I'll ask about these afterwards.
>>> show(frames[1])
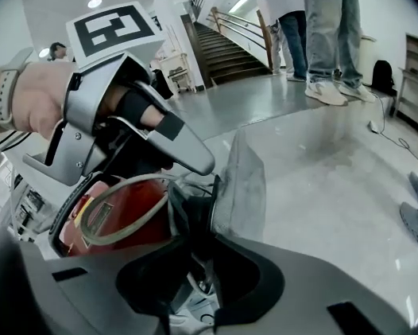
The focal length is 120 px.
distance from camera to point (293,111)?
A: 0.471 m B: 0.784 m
A: 0.471 m
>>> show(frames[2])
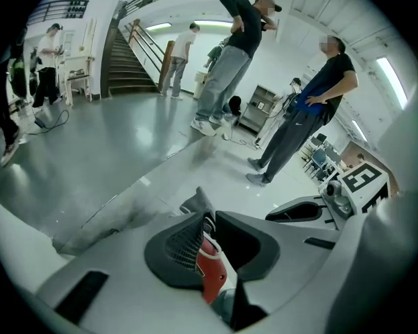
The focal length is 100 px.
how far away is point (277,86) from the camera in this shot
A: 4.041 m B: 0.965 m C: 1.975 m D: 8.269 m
C: 1.975 m
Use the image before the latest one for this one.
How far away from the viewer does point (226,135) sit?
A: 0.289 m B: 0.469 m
B: 0.469 m
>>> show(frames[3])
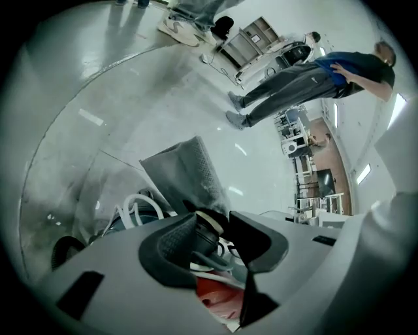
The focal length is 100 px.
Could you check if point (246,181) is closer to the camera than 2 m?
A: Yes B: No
A: Yes
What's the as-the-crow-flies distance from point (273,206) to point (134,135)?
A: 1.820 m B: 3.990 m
A: 1.820 m
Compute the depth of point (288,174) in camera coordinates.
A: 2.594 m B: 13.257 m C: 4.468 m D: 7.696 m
A: 2.594 m
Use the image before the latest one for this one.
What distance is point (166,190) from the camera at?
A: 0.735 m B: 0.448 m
A: 0.735 m
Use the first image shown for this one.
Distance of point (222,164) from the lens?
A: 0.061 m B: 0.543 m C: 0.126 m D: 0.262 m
B: 0.543 m
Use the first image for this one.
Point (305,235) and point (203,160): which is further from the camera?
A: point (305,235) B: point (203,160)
A: point (305,235)
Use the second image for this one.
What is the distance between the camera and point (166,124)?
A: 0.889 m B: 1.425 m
A: 0.889 m
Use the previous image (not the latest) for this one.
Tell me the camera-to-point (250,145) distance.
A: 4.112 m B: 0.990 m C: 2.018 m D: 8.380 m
C: 2.018 m
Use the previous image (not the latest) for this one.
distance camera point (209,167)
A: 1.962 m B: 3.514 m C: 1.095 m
C: 1.095 m
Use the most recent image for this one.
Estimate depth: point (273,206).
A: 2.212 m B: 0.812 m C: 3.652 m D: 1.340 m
D: 1.340 m
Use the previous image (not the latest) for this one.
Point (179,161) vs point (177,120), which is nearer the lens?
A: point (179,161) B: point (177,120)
A: point (179,161)
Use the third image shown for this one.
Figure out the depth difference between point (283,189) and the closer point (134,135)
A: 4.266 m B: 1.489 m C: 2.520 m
B: 1.489 m
